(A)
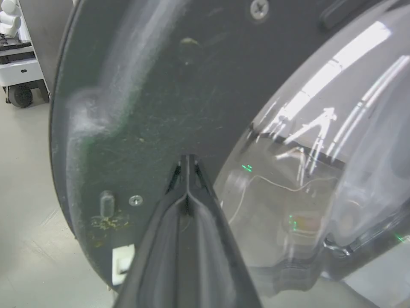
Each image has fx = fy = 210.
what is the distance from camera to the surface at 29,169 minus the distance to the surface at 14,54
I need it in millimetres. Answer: -377 mm.
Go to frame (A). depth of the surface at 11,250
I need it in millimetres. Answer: 583 mm.
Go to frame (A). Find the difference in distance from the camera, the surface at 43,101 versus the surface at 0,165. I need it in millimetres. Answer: 603 mm.
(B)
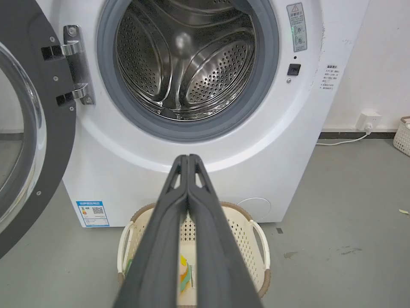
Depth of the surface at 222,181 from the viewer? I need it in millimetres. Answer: 532 mm.
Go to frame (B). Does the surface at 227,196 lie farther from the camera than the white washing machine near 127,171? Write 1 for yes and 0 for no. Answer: 1
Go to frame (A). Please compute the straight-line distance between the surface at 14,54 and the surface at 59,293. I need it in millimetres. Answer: 1551 mm.
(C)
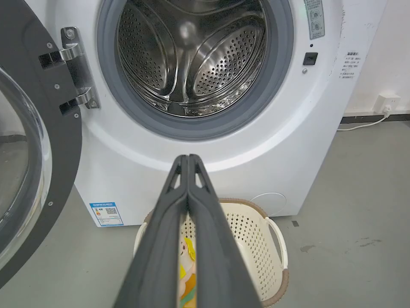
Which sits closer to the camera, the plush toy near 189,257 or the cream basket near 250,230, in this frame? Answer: The plush toy.
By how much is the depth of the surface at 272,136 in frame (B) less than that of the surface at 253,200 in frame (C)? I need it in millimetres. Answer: 98 mm.
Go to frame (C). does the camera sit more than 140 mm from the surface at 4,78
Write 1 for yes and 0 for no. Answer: 1
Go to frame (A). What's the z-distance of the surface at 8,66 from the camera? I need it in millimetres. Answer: 1215 mm.
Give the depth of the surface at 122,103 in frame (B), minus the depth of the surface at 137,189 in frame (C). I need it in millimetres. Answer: -103 mm.
